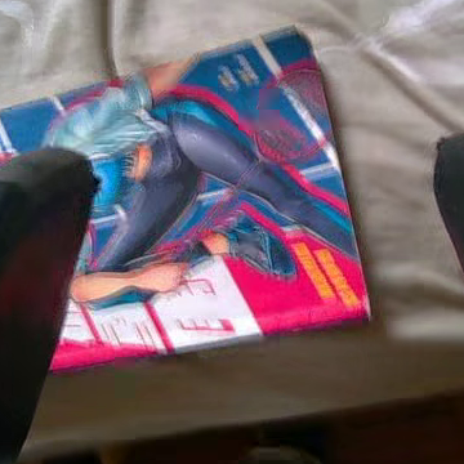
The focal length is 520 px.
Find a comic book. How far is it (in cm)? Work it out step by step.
Location: (221, 244)
Endpoints: (126, 77), (184, 351)
Apparent span = √((184 − 126)² + (351 − 77)²) = 280 px
True span ≈ 15.0 cm
Distance = focal length × true span ÷ apparent span = 520 × 15.0 ÷ 280 = 27.9 cm
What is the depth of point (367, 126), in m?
0.27
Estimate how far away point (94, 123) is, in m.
0.28
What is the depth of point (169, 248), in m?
0.26
